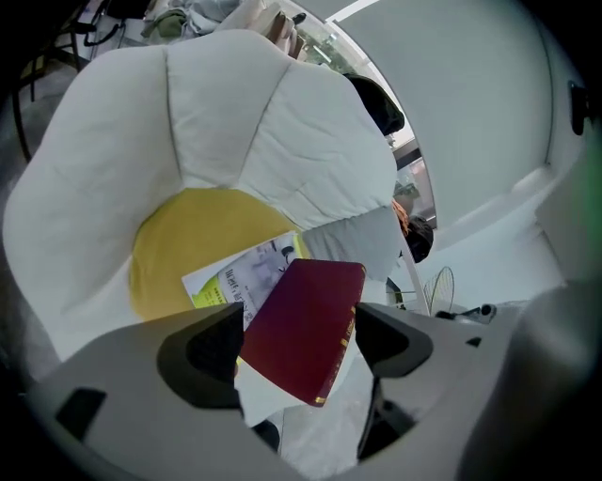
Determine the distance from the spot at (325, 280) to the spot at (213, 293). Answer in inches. 7.0 inches
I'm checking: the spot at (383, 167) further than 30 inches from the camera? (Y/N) N
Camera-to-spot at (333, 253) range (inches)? 15.8 inches
